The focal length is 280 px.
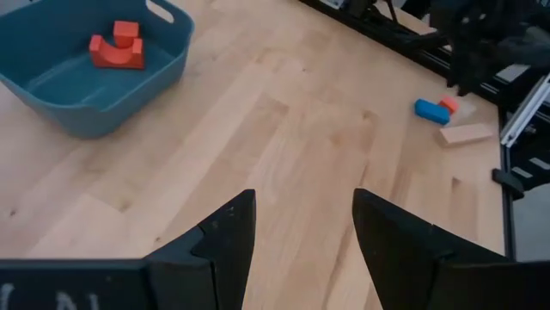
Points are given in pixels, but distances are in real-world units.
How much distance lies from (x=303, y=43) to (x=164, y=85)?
0.275 meters

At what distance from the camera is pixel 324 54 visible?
51.8cm

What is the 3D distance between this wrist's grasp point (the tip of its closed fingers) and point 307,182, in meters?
0.263

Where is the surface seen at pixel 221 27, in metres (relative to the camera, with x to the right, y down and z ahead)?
(-0.098, -0.228, 0.485)

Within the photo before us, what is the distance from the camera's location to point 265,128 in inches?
15.67

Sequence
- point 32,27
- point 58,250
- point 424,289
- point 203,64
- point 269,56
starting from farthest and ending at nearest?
point 269,56
point 203,64
point 32,27
point 58,250
point 424,289

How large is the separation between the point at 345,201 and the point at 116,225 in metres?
0.271

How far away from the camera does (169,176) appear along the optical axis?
1.079ft

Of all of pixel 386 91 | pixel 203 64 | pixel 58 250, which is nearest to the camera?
pixel 58 250

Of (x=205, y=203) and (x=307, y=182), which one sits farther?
(x=307, y=182)

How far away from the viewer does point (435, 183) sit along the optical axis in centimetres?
42.7

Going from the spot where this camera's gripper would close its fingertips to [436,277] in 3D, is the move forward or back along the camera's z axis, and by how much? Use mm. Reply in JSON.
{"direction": "back", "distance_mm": 51}

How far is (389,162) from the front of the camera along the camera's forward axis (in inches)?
16.76

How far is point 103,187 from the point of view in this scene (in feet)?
0.997

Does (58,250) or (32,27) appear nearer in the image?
(58,250)

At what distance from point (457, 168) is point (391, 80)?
0.197 meters

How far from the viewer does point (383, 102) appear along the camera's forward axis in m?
0.492

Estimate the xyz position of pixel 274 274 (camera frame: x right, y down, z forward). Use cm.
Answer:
(-0.3, 12.7, 30.3)

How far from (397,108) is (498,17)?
18.7 centimetres

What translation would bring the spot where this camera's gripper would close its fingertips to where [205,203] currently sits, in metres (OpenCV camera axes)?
(-0.093, 0.034, 0.214)

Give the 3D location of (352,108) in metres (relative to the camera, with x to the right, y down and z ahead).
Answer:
(0.126, -0.081, 0.464)

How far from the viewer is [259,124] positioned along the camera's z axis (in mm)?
400

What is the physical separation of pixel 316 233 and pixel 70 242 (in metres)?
0.260

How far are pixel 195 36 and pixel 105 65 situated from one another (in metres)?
0.148

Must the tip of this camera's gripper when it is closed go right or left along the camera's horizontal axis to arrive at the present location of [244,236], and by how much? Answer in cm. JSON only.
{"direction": "left", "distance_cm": 2.0}

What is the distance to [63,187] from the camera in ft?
0.963

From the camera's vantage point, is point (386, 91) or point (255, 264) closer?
point (255, 264)
